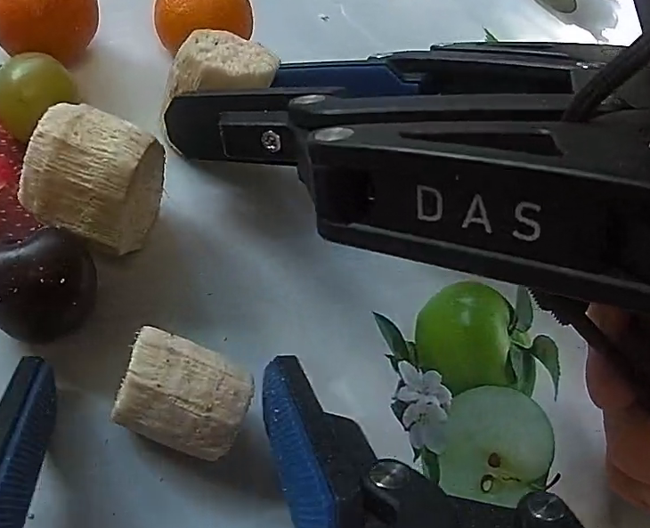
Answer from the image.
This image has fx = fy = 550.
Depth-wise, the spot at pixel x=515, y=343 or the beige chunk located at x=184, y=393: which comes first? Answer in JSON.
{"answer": "beige chunk located at x=184, y=393"}

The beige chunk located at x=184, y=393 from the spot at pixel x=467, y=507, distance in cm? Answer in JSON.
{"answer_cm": 6.0}

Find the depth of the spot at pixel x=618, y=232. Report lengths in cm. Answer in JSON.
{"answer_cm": 7.0}

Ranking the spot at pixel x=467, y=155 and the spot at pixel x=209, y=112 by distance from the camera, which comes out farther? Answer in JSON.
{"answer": "spot at pixel x=209, y=112"}

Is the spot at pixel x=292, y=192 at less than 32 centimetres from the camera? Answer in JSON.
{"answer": true}

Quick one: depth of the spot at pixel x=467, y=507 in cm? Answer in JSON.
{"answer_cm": 8.5}

